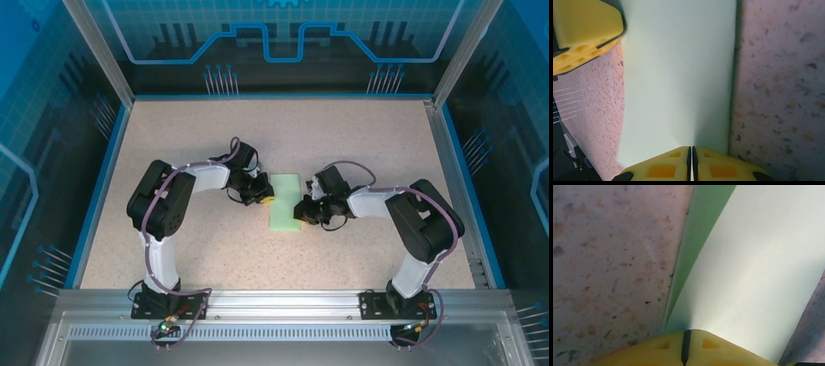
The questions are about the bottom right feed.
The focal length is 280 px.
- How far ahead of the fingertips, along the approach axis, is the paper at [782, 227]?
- 24 millimetres.
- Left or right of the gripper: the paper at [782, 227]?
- Right.
